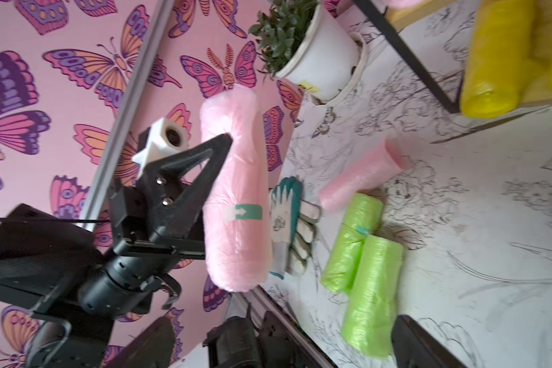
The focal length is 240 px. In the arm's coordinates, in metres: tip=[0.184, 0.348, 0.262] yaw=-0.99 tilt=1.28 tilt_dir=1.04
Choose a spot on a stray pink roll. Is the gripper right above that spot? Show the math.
Stray pink roll: pixel (361, 180)
Spot straight below the gripper: (511, 349)
Error right in the image ≈ -0.084 m
Error up in the image ≈ 0.209 m
Image right, in the arm's axes = (cos(yaw), sin(yaw)) = (cos(-0.99), sin(-0.99)) = (0.549, -0.836)
Image up, in the arm's axes = (-sin(yaw), cos(yaw)) = (0.836, 0.549)
Move = error right * image right + error up * image up = -0.084 * (0.549, -0.836) + 0.209 * (0.836, 0.549) = (0.129, 0.185) m
Goal = tip + move = (0.184, 0.348) + (0.129, 0.185) = (0.313, 0.533) m
Distance to move = sqrt(0.129^2 + 0.185^2) = 0.226 m
Lined up (within 0.02 m)? 0.226 >= 0.02, so no
